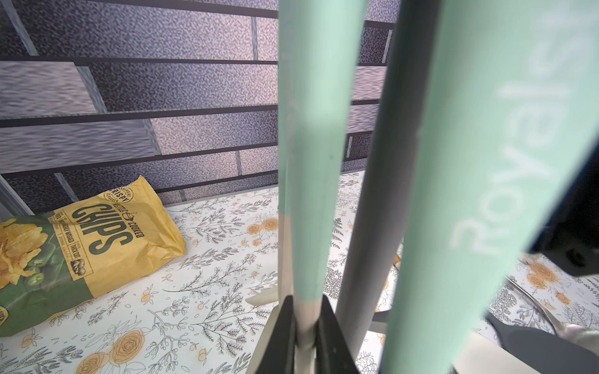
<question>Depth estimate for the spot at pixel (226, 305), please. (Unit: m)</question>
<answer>0.344 metres</answer>
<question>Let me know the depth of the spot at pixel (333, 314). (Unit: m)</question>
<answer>0.080 metres</answer>
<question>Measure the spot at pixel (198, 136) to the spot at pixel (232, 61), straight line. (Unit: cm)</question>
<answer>17.5 centimetres</answer>
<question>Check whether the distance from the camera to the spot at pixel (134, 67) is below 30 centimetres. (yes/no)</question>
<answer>No</answer>
